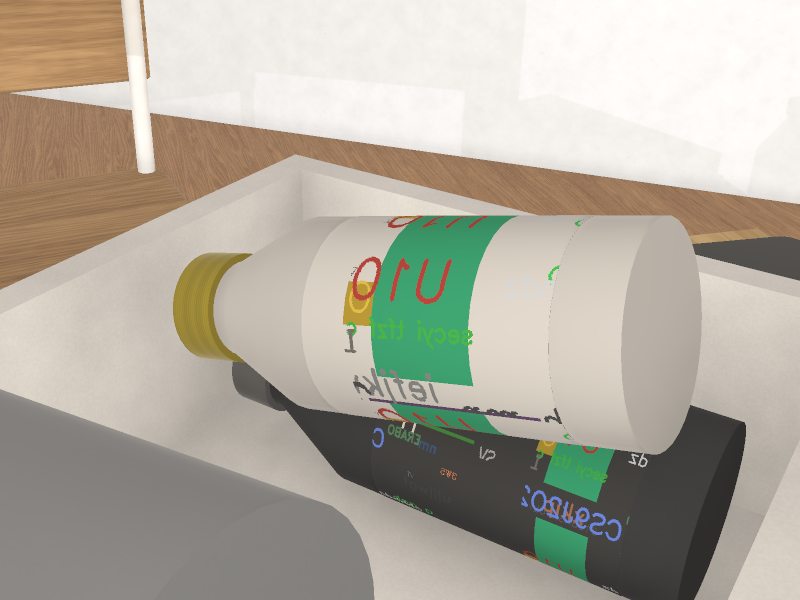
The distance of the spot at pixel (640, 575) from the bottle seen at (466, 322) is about 0.083 metres.
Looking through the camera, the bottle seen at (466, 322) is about 0.206 metres away.
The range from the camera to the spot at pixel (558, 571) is 0.274 metres.
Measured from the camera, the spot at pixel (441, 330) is 0.210 metres away.
